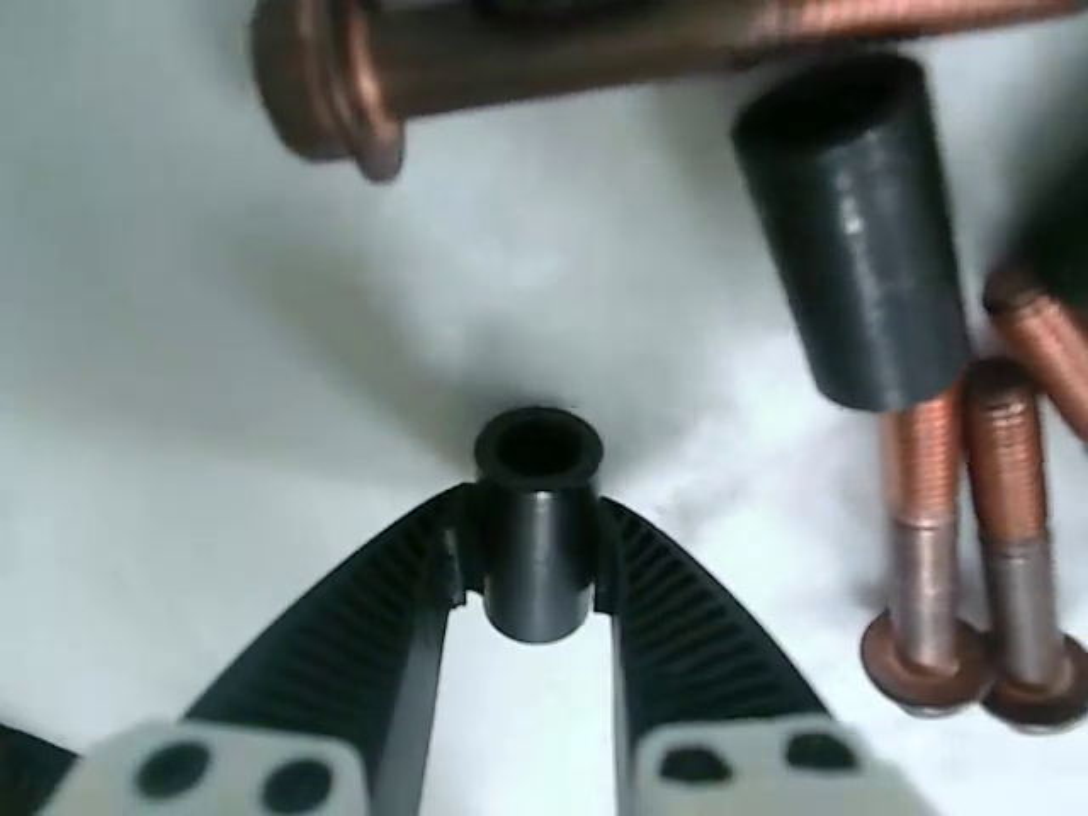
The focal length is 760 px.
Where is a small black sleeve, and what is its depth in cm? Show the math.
Location: (539, 512)
Opposite edges: (481, 525), (600, 525)
Span in pixels = 600 - 481 = 119 px
Physical span ≈ 1.8 cm
Depth = focal length * physical span / span in pixels = 760 * 1.8 / 119 = 11.5 cm
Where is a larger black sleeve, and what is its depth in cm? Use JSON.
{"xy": [854, 238], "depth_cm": 7.4}
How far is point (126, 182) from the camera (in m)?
0.093
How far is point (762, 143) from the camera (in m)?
0.073
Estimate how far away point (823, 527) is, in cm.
12.4
